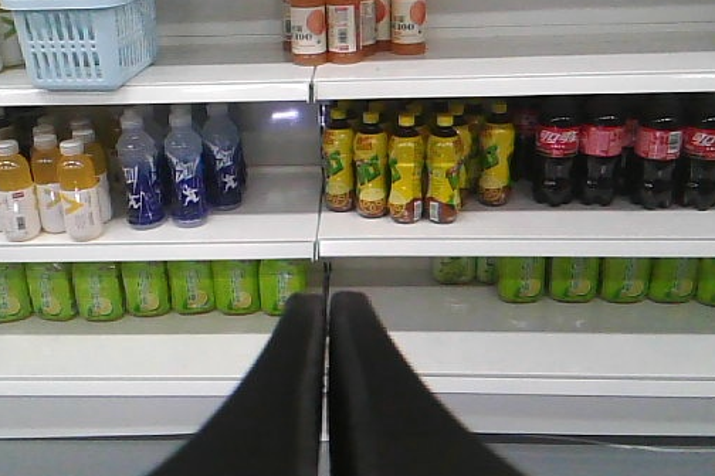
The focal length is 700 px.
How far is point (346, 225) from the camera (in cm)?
132.5
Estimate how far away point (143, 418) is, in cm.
138.2
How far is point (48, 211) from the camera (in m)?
1.321
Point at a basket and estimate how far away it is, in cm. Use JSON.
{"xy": [77, 26], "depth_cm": 110.3}
